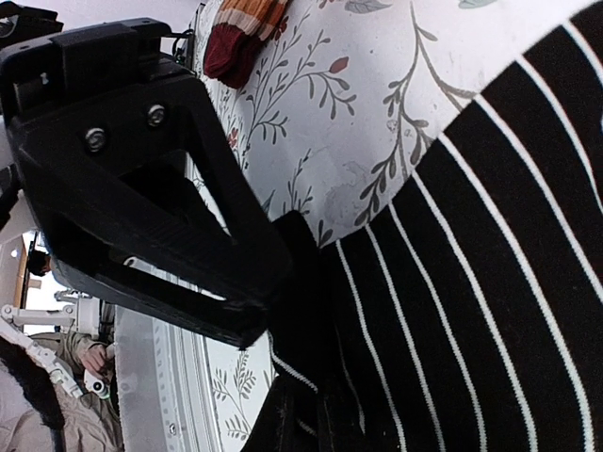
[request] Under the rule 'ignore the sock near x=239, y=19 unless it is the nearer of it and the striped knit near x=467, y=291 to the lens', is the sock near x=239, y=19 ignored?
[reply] Yes
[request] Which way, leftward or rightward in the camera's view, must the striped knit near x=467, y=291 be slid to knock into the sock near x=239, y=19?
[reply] Leftward
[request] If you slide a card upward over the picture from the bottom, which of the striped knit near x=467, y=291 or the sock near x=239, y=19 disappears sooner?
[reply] The striped knit
